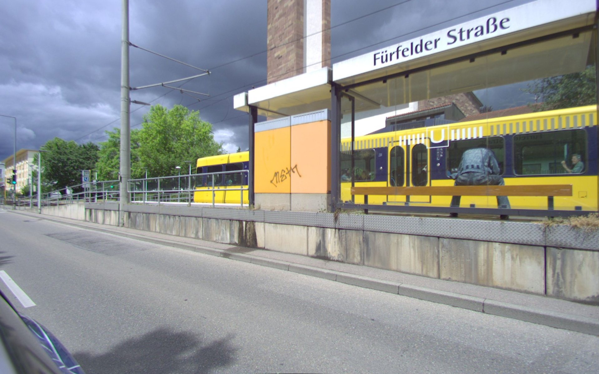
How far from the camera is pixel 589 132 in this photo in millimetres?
7385

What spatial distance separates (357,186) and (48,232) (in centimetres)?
1232

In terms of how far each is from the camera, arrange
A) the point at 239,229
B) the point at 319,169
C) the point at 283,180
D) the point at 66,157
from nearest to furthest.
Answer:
the point at 319,169
the point at 283,180
the point at 239,229
the point at 66,157

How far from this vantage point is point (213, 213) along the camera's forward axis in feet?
26.0

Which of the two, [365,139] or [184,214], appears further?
[184,214]

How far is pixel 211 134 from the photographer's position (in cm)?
4435

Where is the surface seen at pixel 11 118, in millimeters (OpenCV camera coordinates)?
(-25244, -5804, 27747)

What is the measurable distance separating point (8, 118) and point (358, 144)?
34.9m

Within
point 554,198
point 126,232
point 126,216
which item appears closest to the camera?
point 554,198

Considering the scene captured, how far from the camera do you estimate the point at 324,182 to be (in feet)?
19.0

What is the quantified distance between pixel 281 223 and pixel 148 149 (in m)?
34.8

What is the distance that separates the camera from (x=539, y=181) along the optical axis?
388 cm

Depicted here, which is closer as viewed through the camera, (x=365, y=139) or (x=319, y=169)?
(x=365, y=139)

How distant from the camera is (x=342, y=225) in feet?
17.9

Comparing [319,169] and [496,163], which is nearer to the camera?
[496,163]

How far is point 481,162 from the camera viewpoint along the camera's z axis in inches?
174

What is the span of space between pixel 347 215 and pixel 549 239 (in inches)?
107

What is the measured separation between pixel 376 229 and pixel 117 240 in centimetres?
816

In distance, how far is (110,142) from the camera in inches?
1657

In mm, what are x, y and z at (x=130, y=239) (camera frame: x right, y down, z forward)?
(-5076, 1618, 9608)

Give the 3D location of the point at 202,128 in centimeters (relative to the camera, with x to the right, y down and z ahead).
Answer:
(-1305, -793, 4403)

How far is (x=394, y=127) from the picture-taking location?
1112 cm

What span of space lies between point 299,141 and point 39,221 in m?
18.0
